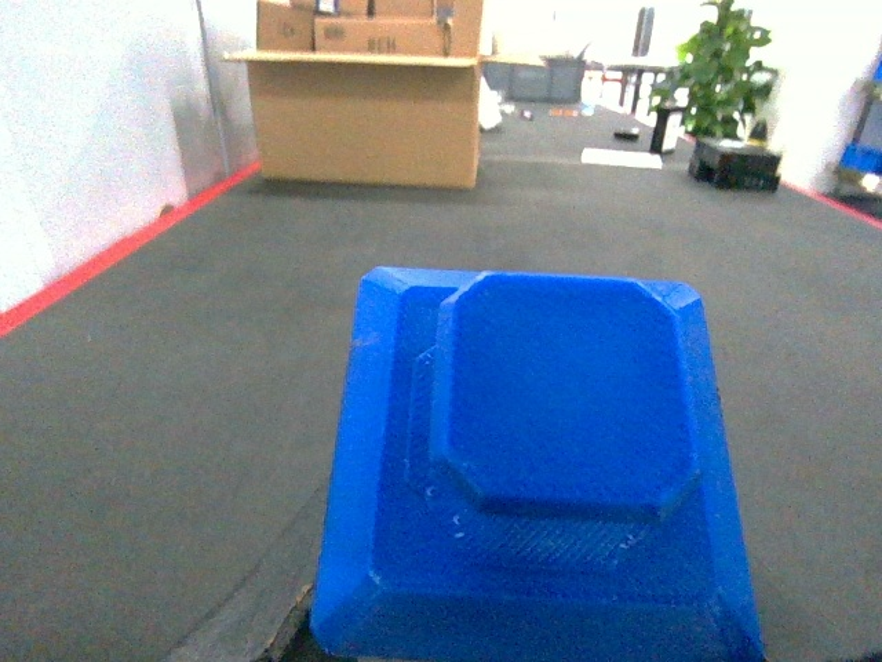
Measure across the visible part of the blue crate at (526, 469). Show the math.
Real size ≈ 4.7 cm
Opposite edges: (335, 461), (730, 478)
Size in the image = √((730 - 335)² + (478 - 461)²) = 395 px
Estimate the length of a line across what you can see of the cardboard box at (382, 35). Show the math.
Real size ≈ 25.2 cm
Opposite edges: (315, 34), (444, 37)
Size in the image = √((444 - 315)² + (37 - 34)²) = 129 px
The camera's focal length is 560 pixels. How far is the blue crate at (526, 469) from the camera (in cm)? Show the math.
Distance = focal length · real size / size in the image = 560 · 4.7 / 395 = 6.7 cm
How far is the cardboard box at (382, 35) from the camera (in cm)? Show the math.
Distance = focal length · real size / size in the image = 560 · 25.2 / 129 = 109.4 cm
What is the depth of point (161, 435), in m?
0.455
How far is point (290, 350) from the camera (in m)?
0.581
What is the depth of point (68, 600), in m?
0.325
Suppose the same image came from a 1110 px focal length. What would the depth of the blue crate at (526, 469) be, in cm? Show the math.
Distance = focal length · real size / size in the image = 1110 · 4.7 / 395 = 13.2 cm
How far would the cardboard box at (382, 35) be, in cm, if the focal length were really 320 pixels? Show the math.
Distance = focal length · real size / size in the image = 320 · 25.2 / 129 = 62.5 cm
